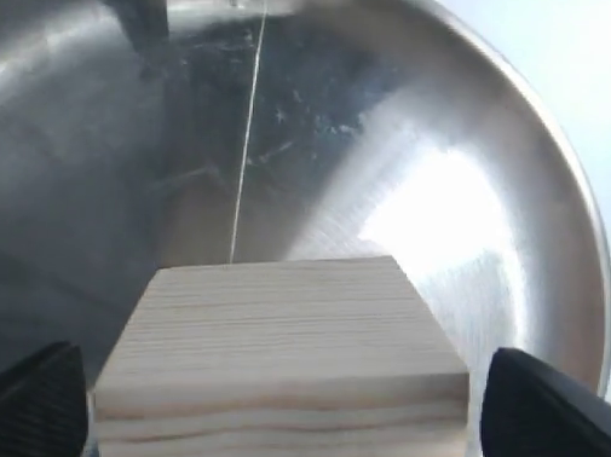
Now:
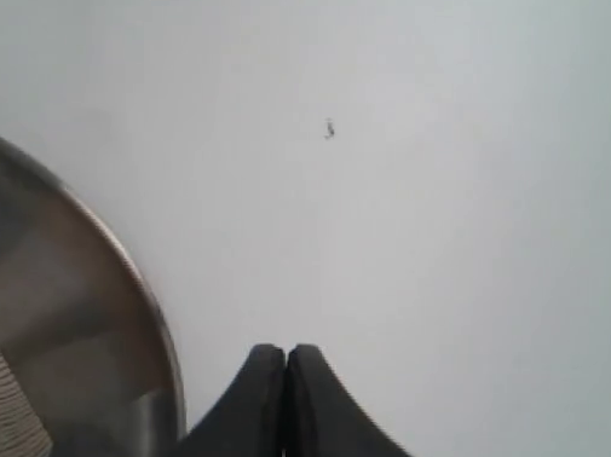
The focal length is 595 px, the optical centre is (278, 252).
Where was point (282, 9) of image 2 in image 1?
out of view
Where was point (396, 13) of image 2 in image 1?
out of view
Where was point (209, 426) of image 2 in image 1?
on the gripper
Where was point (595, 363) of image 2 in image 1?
out of view
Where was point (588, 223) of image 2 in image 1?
out of view
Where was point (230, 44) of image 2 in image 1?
out of view
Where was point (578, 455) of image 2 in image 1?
out of view
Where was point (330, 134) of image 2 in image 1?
out of view
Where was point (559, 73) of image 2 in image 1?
out of view
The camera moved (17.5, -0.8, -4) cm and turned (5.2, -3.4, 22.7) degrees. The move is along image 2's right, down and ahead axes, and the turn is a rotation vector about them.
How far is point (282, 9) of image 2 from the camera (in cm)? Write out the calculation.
In image 1: out of view, so can't triangulate
Depth by eye ≈ 22.7 cm
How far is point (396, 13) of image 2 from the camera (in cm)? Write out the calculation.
In image 1: out of view, so can't triangulate
Depth by eye ≈ 23.1 cm
